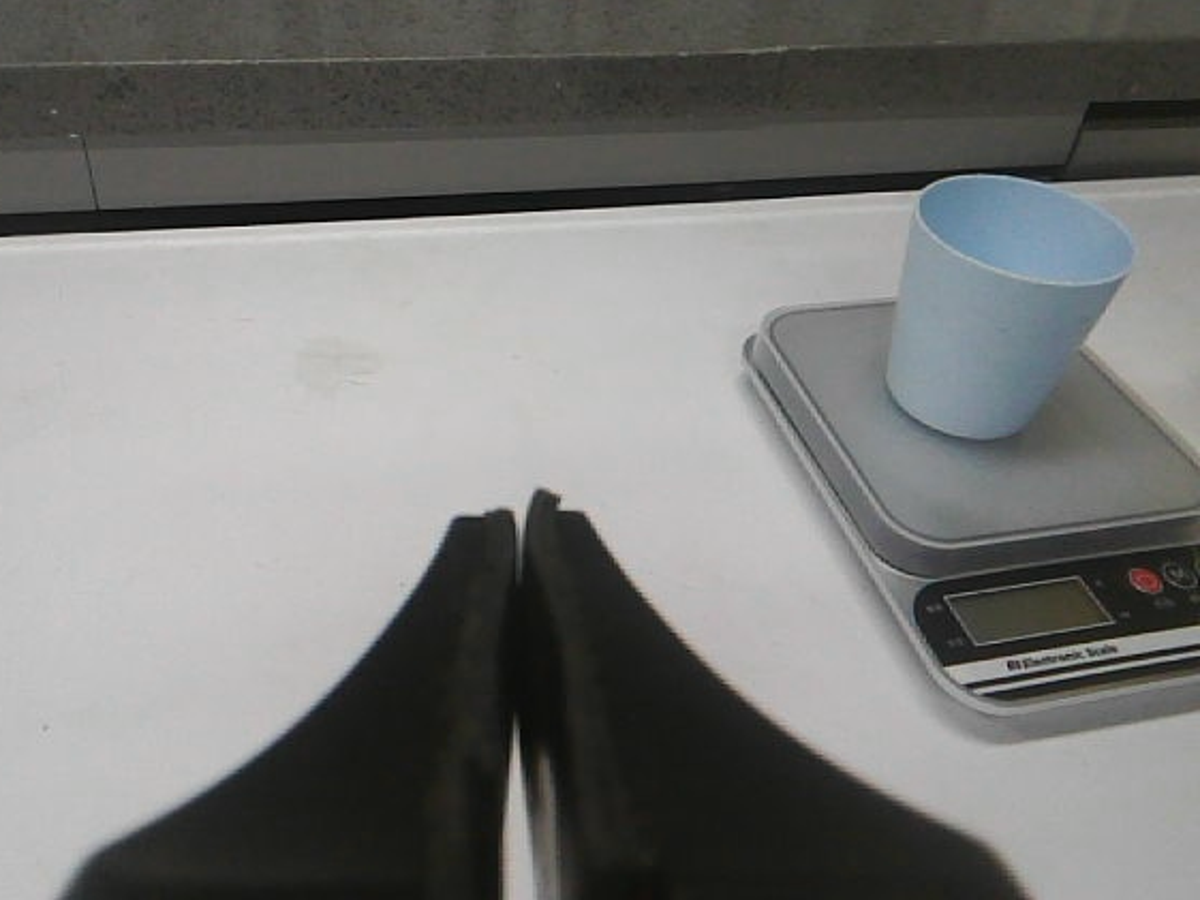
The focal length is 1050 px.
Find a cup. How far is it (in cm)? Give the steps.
Position in the image: (1012, 321)
Opposite edges: (928, 424), (1046, 187)
Apparent size = sqrt((1046 - 928)**2 + (424 - 187)**2) = 265 px
Actual size ~ 10.1 cm
Distance = focal length * actual size / apparent size = 1050 * 10.1 / 265 = 40.0 cm
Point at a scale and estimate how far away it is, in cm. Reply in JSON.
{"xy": [1032, 556], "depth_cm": 38.2}
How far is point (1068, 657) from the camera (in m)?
0.35
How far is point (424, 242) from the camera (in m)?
0.58
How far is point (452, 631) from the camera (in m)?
0.09
